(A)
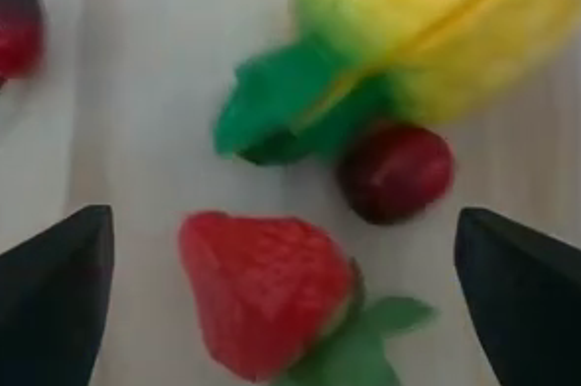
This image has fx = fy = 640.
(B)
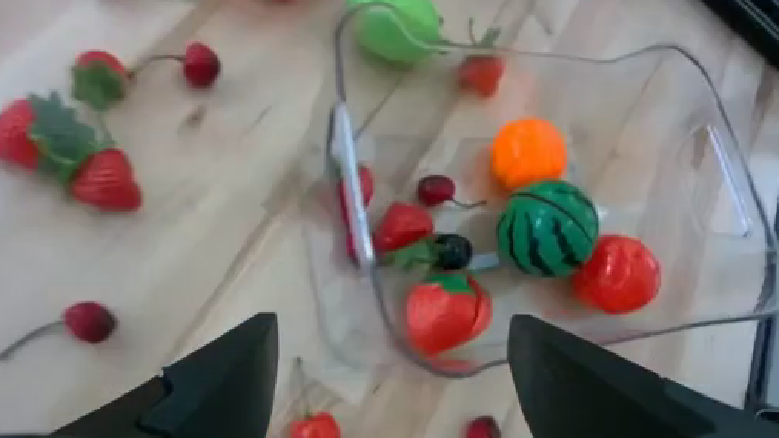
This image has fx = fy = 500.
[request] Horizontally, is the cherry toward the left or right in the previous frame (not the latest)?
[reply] right
